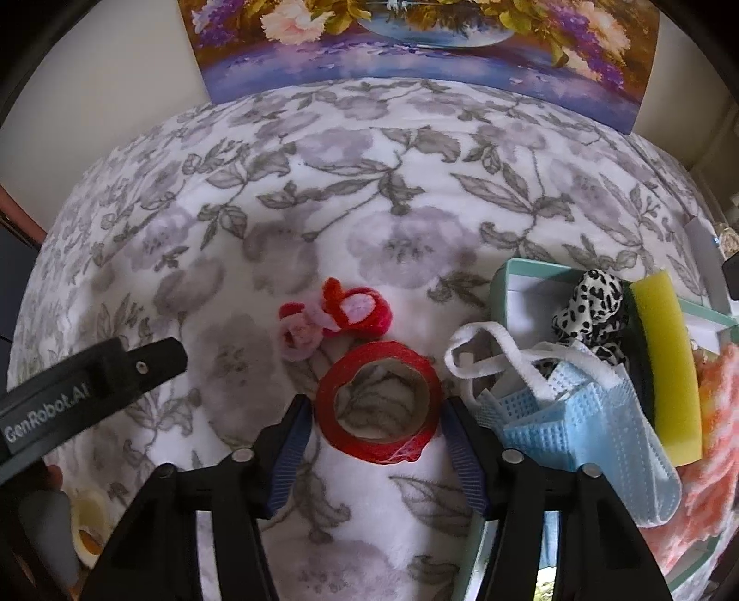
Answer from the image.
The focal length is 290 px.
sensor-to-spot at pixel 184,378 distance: 5.8 inches.
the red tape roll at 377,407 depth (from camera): 5.4 inches.
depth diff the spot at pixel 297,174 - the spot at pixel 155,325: 1.1 inches.
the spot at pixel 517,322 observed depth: 5.5 inches.
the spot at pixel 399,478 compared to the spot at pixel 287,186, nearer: The spot at pixel 399,478.
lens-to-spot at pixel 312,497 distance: 4.9 inches.
